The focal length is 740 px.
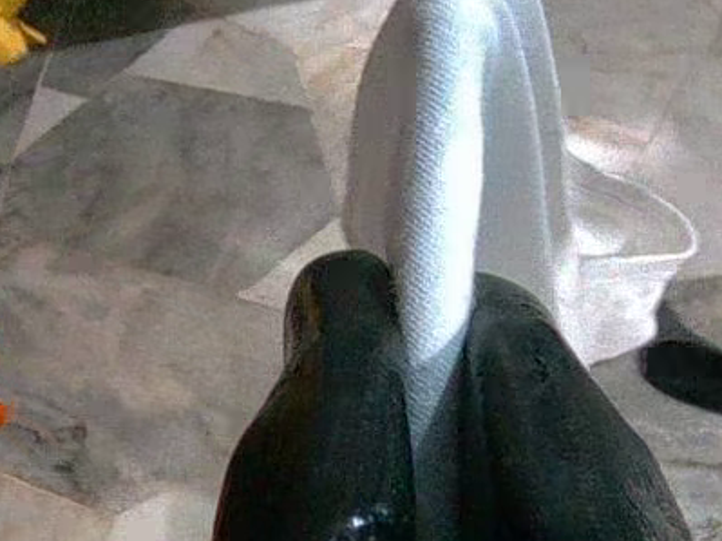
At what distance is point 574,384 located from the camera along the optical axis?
0.067m

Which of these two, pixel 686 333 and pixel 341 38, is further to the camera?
pixel 341 38

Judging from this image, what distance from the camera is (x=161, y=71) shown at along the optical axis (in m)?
1.089

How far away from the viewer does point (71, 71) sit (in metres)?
1.124

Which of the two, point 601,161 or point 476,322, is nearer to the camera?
point 476,322

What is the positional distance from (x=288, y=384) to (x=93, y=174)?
1.056 m

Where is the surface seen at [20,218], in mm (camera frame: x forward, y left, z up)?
(1041, 486, 75)

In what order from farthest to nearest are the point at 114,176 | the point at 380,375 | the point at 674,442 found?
the point at 114,176 > the point at 674,442 > the point at 380,375

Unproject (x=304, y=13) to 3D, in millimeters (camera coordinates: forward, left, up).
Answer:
(1079, 83, 383)

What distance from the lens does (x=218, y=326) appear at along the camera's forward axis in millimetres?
920

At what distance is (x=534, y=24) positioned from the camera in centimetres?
11.4

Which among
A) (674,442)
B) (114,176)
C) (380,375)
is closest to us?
(380,375)

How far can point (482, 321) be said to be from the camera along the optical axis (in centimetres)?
7.4

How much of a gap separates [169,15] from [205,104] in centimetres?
19.1

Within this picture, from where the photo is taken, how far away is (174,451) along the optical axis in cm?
87.1

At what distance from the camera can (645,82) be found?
94.7cm

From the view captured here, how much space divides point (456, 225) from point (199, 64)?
42.44 inches

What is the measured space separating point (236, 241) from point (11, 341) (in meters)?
0.327

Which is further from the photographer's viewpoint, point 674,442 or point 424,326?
point 674,442

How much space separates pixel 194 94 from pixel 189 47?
0.090 m

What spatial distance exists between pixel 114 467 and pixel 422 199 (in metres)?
0.889

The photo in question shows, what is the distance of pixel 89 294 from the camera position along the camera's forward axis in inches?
38.23

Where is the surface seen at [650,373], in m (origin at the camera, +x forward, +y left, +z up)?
(0.804, -0.319, -0.114)
